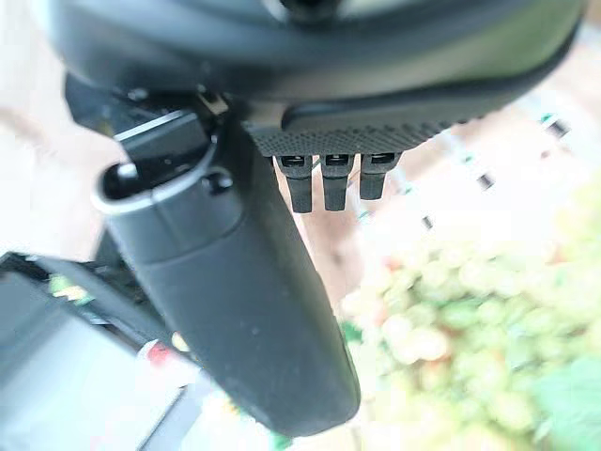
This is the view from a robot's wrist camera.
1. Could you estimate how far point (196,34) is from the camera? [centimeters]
3.9 centimeters
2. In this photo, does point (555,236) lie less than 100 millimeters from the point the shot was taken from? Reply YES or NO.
NO
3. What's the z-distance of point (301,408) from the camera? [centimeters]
8.8 centimeters
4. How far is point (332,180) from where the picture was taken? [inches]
6.2 inches
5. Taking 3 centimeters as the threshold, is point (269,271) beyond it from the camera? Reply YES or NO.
YES
